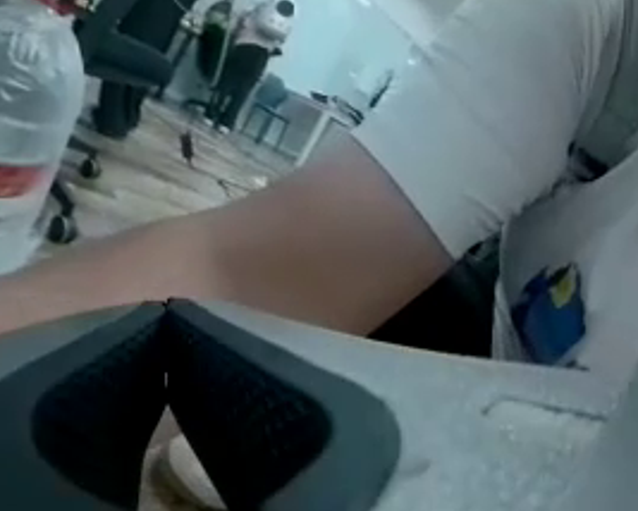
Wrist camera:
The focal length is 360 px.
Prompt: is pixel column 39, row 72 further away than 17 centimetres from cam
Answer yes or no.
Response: Yes

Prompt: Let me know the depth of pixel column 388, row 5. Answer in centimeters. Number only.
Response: 391.5

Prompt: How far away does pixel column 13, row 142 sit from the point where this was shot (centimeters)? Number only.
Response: 32.0

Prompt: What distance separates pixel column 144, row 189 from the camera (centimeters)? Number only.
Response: 114.5

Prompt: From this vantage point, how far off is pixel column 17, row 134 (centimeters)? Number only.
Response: 31.9

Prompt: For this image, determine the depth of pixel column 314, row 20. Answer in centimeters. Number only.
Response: 341.7

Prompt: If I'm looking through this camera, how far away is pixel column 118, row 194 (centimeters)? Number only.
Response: 99.1

